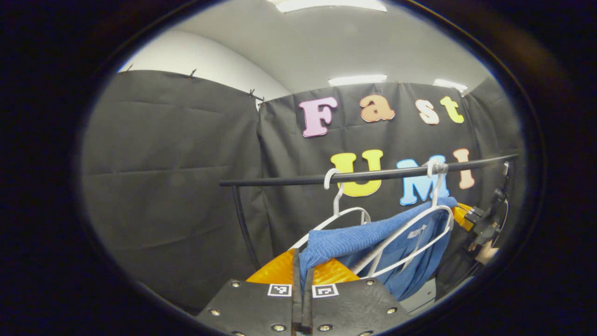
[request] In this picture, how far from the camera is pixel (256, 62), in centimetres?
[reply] 178.4 cm
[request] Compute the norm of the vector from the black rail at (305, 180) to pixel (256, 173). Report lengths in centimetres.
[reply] 80.6 cm
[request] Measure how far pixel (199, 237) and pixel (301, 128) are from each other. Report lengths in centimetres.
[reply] 102.6 cm
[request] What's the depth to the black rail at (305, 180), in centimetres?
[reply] 28.3 cm
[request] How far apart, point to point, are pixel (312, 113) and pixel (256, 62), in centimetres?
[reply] 190.9 cm
